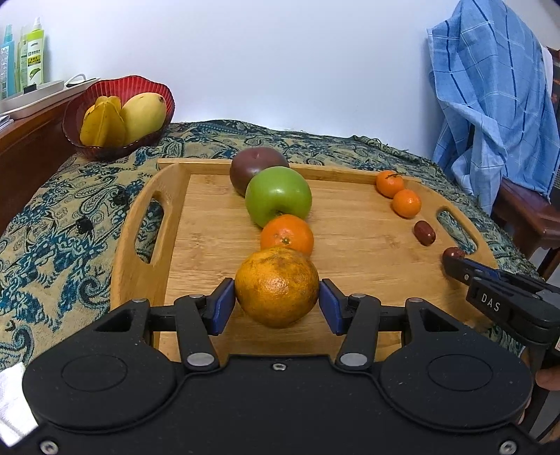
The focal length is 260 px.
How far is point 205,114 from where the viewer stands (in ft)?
1.965

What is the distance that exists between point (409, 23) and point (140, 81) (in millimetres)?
692

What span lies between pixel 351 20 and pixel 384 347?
68.6cm

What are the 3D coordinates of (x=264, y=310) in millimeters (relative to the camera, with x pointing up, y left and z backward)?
(-48, 8, -134)

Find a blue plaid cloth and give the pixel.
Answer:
[490, 105]

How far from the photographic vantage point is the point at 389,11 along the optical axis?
1.549 ft

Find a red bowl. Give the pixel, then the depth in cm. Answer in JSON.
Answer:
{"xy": [125, 85], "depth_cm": 42.2}

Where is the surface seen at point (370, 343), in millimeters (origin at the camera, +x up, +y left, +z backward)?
(-36, -27, -67)

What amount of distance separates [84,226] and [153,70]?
0.482 meters

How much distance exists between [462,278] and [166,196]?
0.292 m

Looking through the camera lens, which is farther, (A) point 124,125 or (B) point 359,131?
(B) point 359,131

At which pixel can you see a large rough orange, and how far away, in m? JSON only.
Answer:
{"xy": [277, 301], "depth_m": 0.132}

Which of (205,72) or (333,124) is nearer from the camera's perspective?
(205,72)

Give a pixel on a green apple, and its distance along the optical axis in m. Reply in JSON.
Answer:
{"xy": [278, 200], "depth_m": 0.208}

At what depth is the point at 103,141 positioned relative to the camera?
1.066 feet

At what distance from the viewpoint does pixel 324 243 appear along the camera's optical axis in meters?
0.241

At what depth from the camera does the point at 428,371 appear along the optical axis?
49mm

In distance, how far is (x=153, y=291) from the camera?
0.532ft

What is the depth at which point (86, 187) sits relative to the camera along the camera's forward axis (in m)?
0.276

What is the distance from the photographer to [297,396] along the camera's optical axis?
0.158ft

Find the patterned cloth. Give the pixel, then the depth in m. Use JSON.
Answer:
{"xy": [70, 210], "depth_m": 0.235}

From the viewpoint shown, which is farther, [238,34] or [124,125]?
[238,34]

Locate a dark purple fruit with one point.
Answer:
(254, 165)
